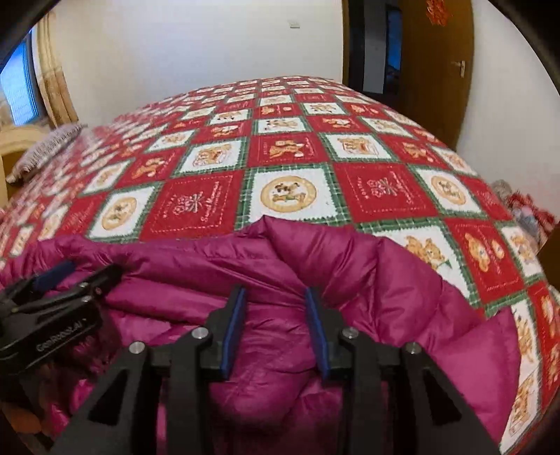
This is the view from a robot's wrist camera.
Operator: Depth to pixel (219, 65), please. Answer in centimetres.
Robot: 130.3 centimetres
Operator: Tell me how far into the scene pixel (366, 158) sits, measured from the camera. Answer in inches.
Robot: 9.0 inches
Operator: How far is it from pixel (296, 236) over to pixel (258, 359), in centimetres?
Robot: 7.2 centimetres
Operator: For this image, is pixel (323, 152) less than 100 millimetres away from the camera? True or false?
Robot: false
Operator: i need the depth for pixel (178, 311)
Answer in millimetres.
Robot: 112 millimetres
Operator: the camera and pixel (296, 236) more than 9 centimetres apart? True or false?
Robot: true
